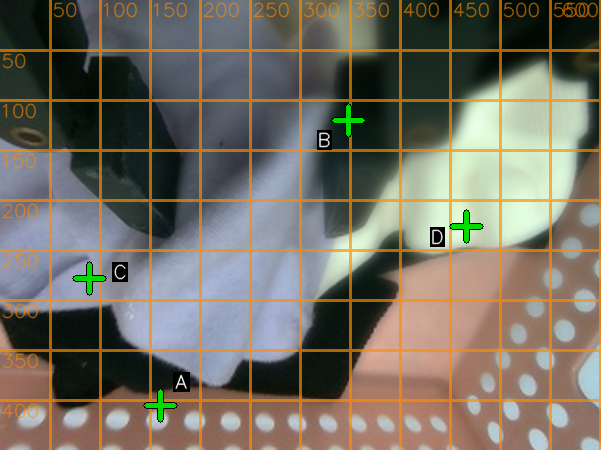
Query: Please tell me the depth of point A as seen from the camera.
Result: Roughly 16.3 cm
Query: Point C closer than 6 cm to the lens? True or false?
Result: False
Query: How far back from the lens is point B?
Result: Roughly 7.3 cm
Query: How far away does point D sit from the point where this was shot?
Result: Roughly 13.3 cm
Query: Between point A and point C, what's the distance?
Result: Roughly 8.9 cm
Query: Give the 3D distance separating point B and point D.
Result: Roughly 7.8 cm
